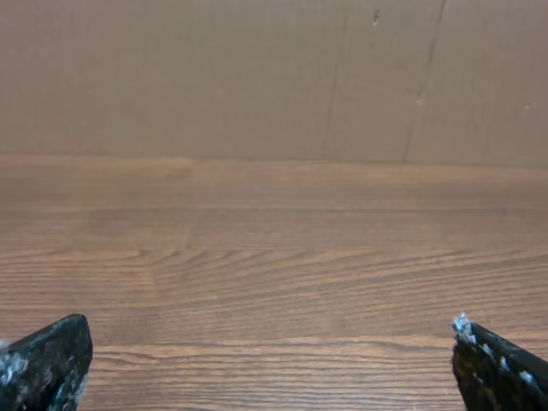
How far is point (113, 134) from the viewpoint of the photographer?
23.48 inches

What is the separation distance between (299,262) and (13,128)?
50.6cm

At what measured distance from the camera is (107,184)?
521 millimetres

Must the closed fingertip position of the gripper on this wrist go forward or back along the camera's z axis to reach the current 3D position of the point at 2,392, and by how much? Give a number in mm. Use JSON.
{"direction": "back", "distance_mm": 30}

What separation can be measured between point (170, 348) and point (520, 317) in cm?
32.0

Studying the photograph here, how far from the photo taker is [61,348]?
0.082 m

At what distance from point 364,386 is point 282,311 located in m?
0.095

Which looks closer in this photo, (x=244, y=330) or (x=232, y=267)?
(x=244, y=330)

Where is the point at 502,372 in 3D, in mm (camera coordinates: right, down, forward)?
(48, 35, 76)

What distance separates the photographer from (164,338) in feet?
0.989

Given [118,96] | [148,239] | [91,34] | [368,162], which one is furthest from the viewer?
[368,162]

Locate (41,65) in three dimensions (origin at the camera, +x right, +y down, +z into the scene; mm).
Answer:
(-339, -204, 540)

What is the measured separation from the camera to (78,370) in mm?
89

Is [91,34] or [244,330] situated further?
[91,34]

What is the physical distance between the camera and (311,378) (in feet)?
0.910

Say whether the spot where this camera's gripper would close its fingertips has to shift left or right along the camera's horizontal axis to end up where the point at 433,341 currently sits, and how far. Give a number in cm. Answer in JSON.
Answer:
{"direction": "right", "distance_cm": 13.6}

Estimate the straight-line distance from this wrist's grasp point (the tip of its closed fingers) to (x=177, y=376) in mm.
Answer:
212

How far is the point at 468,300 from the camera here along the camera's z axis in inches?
14.23

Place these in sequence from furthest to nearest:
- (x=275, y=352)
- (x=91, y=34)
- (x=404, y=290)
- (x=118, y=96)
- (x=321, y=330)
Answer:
(x=118, y=96) > (x=91, y=34) > (x=404, y=290) > (x=321, y=330) > (x=275, y=352)

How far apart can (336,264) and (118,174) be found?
0.352m

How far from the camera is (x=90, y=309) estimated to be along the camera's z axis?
0.322m

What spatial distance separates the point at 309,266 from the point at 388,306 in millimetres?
89

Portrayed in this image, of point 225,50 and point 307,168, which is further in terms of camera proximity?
point 307,168

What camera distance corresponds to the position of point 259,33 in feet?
1.783

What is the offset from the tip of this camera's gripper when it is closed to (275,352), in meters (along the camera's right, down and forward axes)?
(0.001, 0.083, 0.201)

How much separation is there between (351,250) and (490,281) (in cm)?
15.0

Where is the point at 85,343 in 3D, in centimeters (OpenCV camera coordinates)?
(-4.7, 3.4, 9.2)
